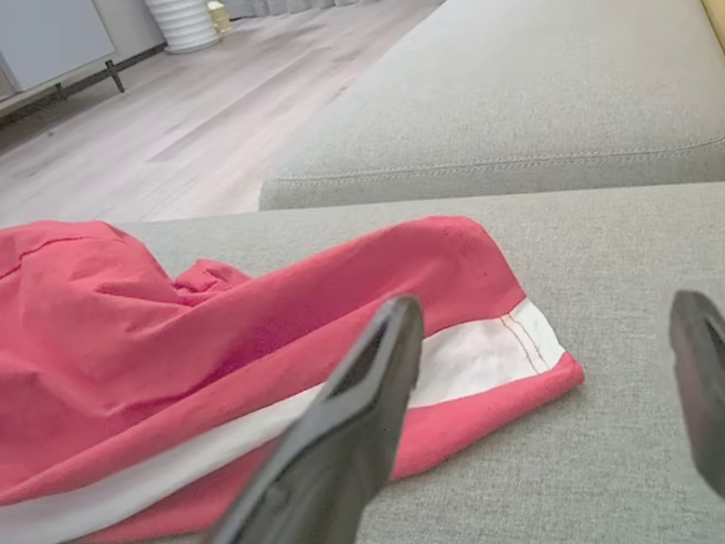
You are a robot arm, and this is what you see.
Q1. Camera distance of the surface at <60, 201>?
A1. 77 inches

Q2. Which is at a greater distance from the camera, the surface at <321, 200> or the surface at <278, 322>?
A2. the surface at <321, 200>

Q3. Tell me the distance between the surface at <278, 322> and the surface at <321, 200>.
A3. 17 inches

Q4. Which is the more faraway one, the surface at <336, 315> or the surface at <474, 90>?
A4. the surface at <474, 90>

